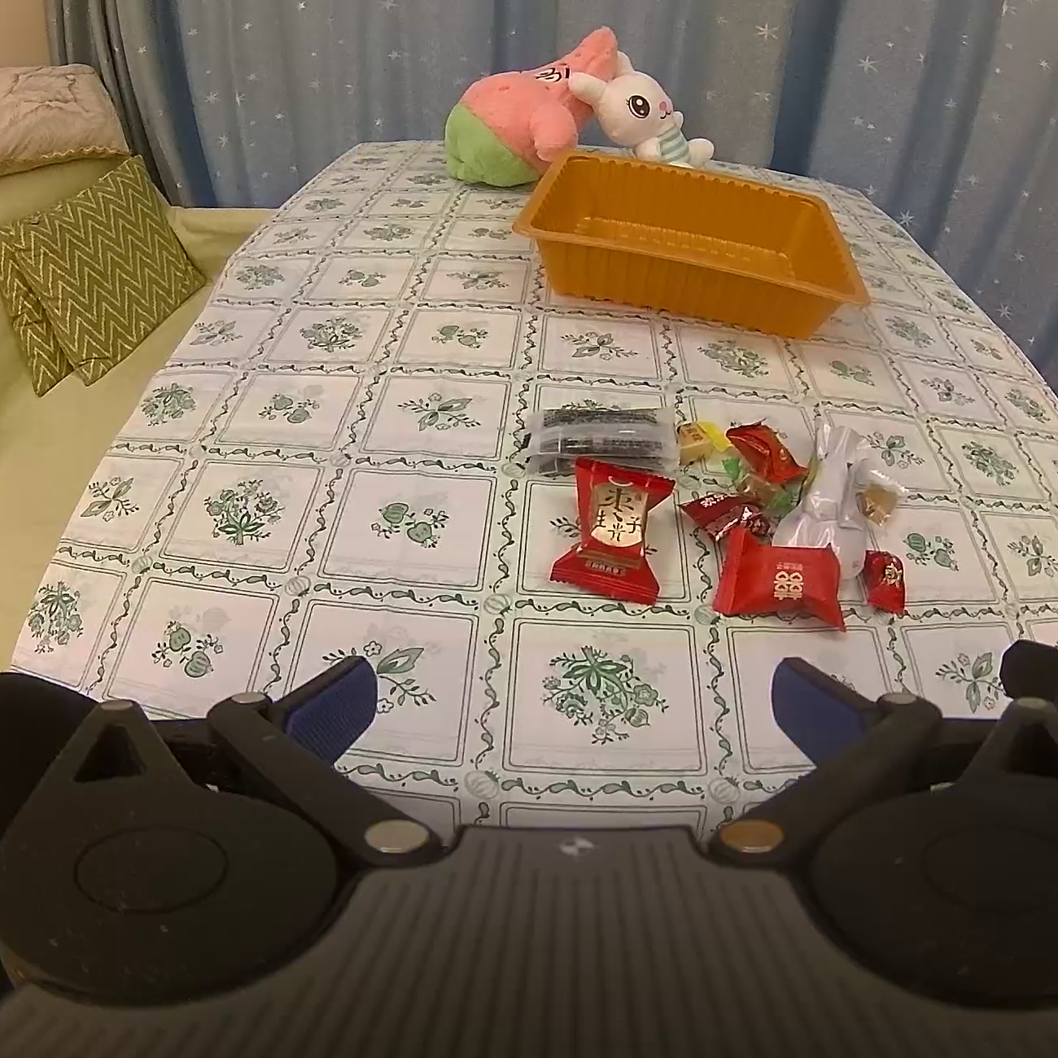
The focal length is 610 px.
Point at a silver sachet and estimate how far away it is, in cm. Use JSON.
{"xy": [830, 501], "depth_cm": 31.4}
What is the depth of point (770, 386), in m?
0.41
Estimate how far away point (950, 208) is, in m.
0.79
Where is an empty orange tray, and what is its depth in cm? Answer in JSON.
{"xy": [694, 273], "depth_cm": 41.3}
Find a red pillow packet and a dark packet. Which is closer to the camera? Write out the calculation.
Red pillow packet: at (784, 580), depth ≈ 27.6 cm
Dark packet: at (598, 440), depth ≈ 32.5 cm
Depths: 27.6 < 32.5
Answer: red pillow packet
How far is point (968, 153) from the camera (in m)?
0.70
